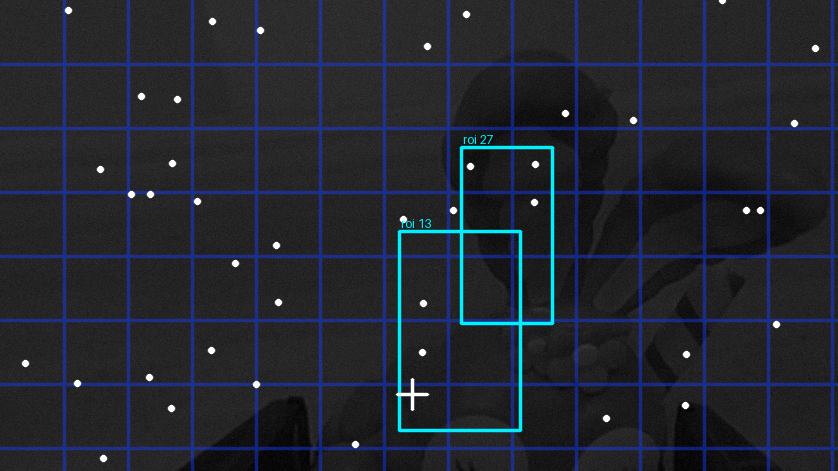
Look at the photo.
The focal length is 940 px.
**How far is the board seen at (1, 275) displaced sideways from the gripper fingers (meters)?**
Left 0.110m.

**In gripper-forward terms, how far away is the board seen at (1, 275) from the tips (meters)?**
0.055m.

